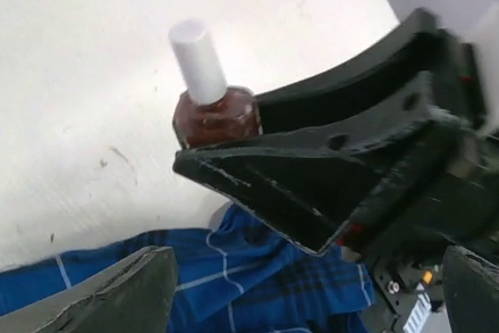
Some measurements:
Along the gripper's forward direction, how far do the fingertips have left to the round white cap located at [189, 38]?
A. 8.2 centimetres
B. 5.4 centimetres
A. 8.2 centimetres

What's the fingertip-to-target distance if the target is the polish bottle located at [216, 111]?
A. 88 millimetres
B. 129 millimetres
A. 88 millimetres

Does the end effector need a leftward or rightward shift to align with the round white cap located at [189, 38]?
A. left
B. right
A. left

